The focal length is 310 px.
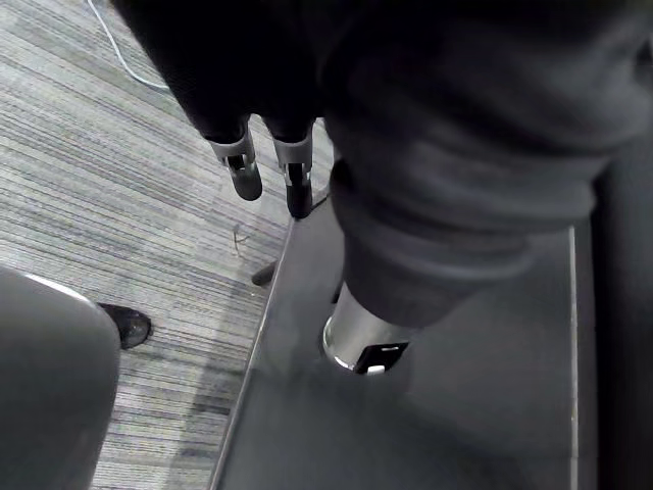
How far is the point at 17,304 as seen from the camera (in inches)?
4.12

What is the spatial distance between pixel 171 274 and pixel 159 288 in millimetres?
31

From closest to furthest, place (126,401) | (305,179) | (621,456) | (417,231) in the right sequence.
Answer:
(417,231) < (621,456) < (305,179) < (126,401)

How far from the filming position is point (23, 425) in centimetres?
9.5

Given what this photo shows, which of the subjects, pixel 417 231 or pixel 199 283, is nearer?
pixel 417 231

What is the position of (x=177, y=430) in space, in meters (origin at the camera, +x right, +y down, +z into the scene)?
(-0.266, 0.290, 0.526)

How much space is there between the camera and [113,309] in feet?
1.594

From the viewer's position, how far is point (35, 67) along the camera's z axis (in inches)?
19.81

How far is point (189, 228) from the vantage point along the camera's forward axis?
58.8 cm

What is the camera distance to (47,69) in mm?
512

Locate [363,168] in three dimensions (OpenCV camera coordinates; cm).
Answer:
(0.6, -1.8, 6.1)

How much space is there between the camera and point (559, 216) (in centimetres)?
5.9

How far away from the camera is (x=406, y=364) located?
17.2 centimetres

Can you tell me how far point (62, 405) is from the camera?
0.357 feet

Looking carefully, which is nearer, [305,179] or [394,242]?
[394,242]

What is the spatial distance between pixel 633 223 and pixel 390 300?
9.2cm

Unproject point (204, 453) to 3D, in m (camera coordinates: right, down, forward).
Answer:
(-0.225, 0.339, 0.541)

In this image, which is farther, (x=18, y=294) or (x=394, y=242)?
(x=18, y=294)

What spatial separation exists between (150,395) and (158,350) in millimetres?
71

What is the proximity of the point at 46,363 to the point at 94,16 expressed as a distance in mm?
748

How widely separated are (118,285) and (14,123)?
29.8 centimetres

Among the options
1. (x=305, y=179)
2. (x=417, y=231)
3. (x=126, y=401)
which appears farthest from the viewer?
(x=126, y=401)
